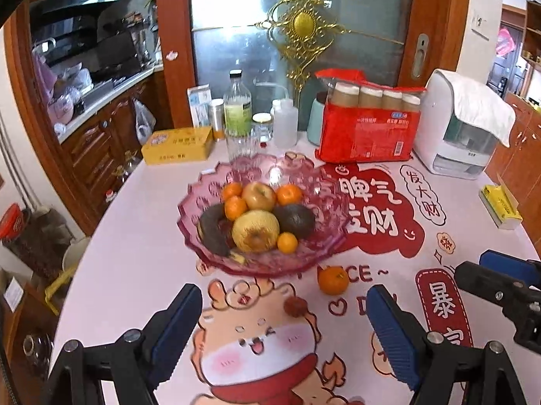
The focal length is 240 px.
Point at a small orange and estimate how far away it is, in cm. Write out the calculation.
Location: (333, 280)
Edges: (318, 281), (349, 280)
Apparent span = sqrt((349 - 318)^2 + (281 - 280)^2) = 31 px
Physical span: about 4.5 cm
Depth = focal length * physical span / apparent span = 240 * 4.5 / 31 = 34.8 cm
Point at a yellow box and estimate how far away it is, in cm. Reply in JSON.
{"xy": [186, 144], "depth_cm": 53.9}
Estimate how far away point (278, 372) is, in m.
0.269
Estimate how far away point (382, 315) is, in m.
0.094
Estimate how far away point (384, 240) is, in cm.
41.9
